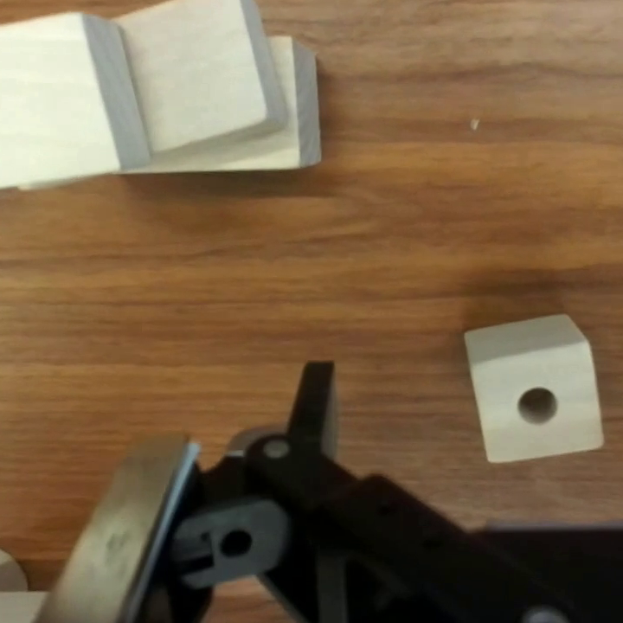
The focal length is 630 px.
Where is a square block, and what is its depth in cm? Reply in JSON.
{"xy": [531, 366], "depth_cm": 15.7}
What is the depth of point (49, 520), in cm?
21.4
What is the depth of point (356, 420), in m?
0.197
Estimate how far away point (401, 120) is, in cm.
17.6
